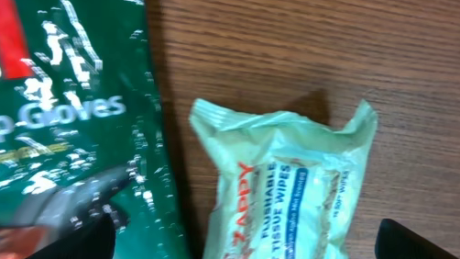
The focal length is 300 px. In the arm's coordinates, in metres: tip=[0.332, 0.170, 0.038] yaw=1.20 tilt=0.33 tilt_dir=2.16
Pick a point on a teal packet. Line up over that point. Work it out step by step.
Teal packet: pixel (290, 162)
Spot straight below the gripper: (233, 200)
Offset right in the picture ≈ 0.022 m
Offset up in the picture ≈ 0.015 m
Picture right, in the arm's axes = (cos(yaw), sin(yaw)) = (cos(1.20), sin(1.20)) = (0.362, 0.932)
Picture up, in the arm's axes = (-sin(yaw), cos(yaw)) = (-0.932, 0.362)
Move = offset right · picture right + offset up · picture up = 0.022 · (0.362, 0.932) + 0.015 · (-0.932, 0.362) = (-0.006, 0.026) m
Target = tip + move = (0.332, 0.170) + (-0.006, 0.026) = (0.326, 0.196) m
Distance to move = √((-0.006)² + 0.026²) = 0.027 m
Lined up already (within 0.02 m)? 0.027 ≥ 0.02, so no
